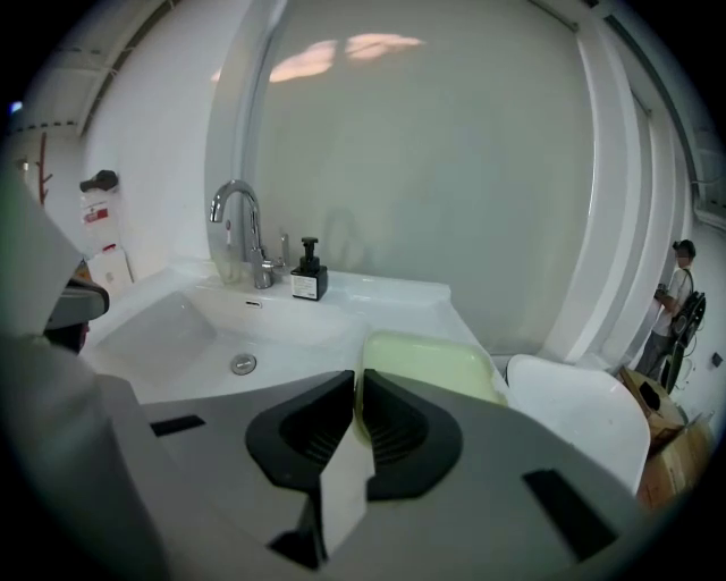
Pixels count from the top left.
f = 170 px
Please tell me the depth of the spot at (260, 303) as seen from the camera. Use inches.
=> About 15.2 in
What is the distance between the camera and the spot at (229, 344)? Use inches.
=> About 15.2 in
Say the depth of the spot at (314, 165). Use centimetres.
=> About 48.0 cm
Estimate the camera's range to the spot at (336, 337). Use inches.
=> About 15.7 in
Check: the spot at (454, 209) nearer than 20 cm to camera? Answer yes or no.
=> No
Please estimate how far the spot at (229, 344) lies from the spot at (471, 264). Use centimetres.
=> About 80.7 cm
